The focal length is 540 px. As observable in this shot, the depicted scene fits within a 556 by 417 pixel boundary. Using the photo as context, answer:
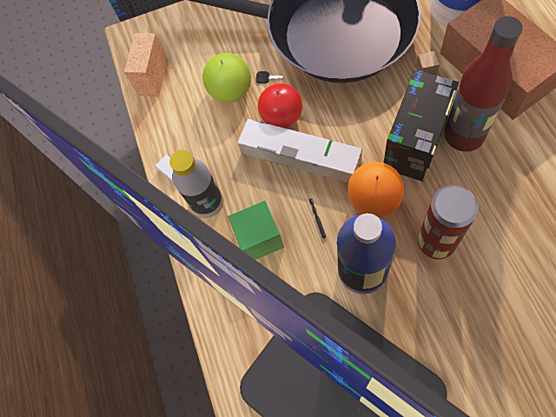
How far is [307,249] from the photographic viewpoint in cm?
74.8

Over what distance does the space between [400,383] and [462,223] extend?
396mm

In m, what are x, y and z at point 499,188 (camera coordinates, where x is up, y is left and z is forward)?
(0.029, -0.314, 0.749)

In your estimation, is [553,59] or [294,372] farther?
[553,59]

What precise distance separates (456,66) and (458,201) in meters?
0.314

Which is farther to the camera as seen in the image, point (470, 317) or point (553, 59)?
point (553, 59)

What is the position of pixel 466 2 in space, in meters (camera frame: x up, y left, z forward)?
(0.314, -0.288, 0.805)

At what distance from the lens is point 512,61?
74.2 centimetres

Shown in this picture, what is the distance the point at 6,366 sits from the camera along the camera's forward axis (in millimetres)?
763

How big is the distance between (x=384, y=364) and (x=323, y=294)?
0.471 meters

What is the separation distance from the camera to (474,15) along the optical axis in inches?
30.67

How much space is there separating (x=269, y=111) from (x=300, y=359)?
0.348 metres

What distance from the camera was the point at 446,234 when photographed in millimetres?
625

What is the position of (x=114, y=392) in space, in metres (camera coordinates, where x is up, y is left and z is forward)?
(-0.371, 0.330, 1.097)

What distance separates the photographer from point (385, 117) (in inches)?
31.99

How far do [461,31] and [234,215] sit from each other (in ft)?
1.393

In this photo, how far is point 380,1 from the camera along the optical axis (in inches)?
35.13

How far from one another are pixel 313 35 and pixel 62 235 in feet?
2.182

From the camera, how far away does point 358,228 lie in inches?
22.49

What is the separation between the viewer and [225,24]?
915 millimetres
